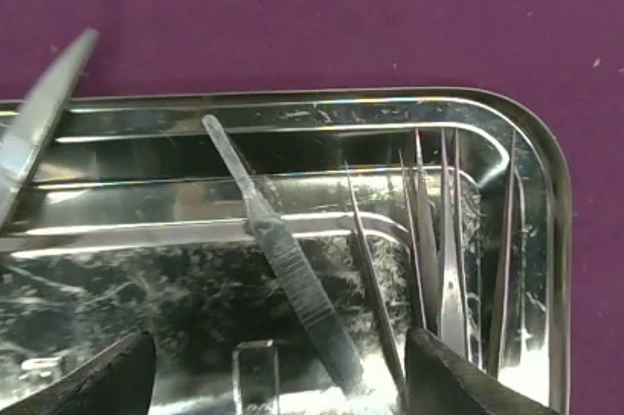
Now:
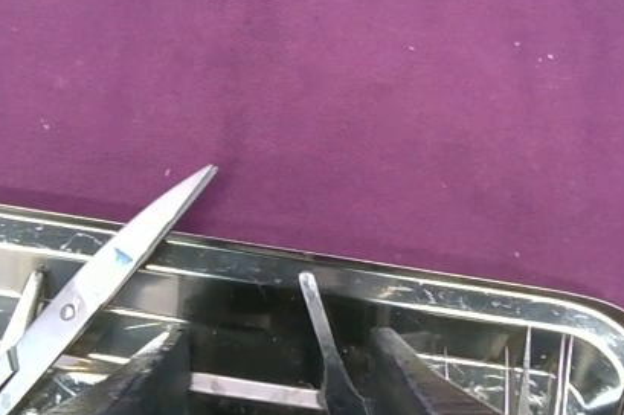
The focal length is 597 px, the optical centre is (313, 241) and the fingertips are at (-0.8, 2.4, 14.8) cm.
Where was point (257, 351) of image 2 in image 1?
[180, 196]
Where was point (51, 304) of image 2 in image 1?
out of view
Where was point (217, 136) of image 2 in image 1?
[93, 4]
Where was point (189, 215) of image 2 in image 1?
[85, 84]
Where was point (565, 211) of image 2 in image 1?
[430, 17]
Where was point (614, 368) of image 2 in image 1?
[496, 150]
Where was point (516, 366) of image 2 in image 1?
[413, 165]
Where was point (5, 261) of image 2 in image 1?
out of view
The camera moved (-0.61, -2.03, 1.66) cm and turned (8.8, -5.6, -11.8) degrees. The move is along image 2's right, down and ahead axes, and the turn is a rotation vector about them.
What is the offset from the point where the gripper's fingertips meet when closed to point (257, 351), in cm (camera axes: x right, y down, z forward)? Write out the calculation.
Match in image 1: (180, 196)
Lens distortion: small
With the camera's turn undone = (180, 196) rotated by (-8.8, 5.6, 11.8) degrees = (243, 267)
Parallax in y = 267 - 351 = -84 px
Pixels from centre = 267 - 241 = 26 px
Depth = (focal length * move down - pixels from centre * move ahead) / parallax = (597 * (-2.03) - 26 * 1.66) / (-84) = (-1211.91 - 43.16) / (-84) = -1255.07 / (-84) = 14.9 cm
Right of the camera = (x - centre x) * depth / focal length = (257 - 313) * 14.9 / 597 = -1.4 cm
Down from the camera = (y - centre y) * depth / focal length = (351 - 241) * 14.9 / 597 = 2.7 cm
From the fingertips = (right, down, depth) - fingertips = (-1.4, 2.7, 14.9) - (-0.8, 2.4, 14.8) = (-0.6, 0.3, 0.1) cm
Between the fingers? yes
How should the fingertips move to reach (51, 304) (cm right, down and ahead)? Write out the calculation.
Match in image 1: out of view, so can't triangulate
Depth by eye ≈ 14.3 cm
Right of the camera = (x - centre x) * depth / focal length = (51 - 313) * 14.3 / 597 = -6.3 cm
Down from the camera = (y - centre y) * depth / focal length = (304 - 241) * 14.3 / 597 = 1.5 cm
From the fingertips = (right, down, depth) - fingertips = (-6.3, 1.5, 14.3) - (-0.8, 2.4, 14.8) = (-5.5, -0.9, -0.5) cm
Between the fingers? no
